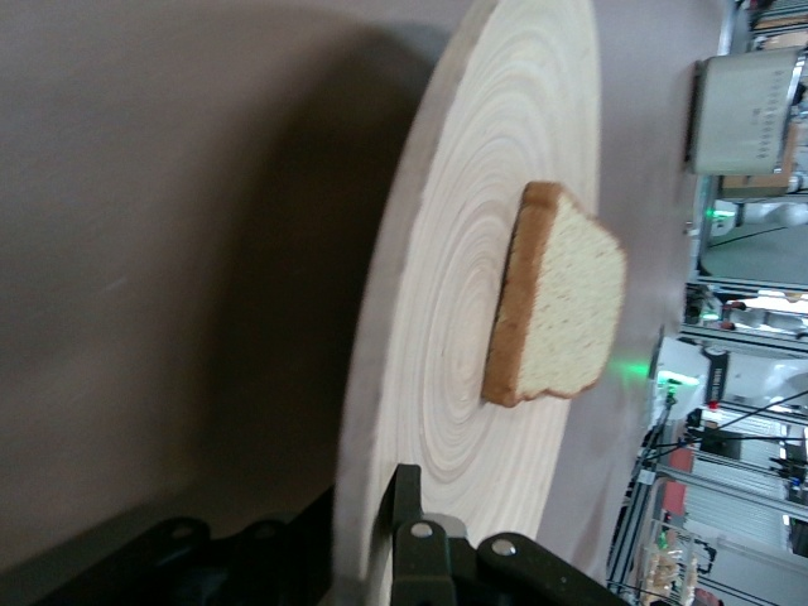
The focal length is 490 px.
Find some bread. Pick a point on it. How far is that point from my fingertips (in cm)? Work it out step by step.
Where the fingertips would meet: pixel (377, 493), depth: about 16.4 cm
Bread: pixel (564, 274), depth: about 24.5 cm
Forward = object depth - fingertip depth = 24.5 - 16.4 = 8.1 cm
Right of the fingertips: about 8.9 cm
Down from the fingertips: about -7.9 cm
Total distance = sqrt(forward^2 + right^2 + down^2) = sqrt(8.1^2 + 8.9^2 + (-7.9)^2) = 14.4 cm
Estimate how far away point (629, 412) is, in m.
0.909
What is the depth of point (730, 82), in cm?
101.4
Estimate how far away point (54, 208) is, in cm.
9.9
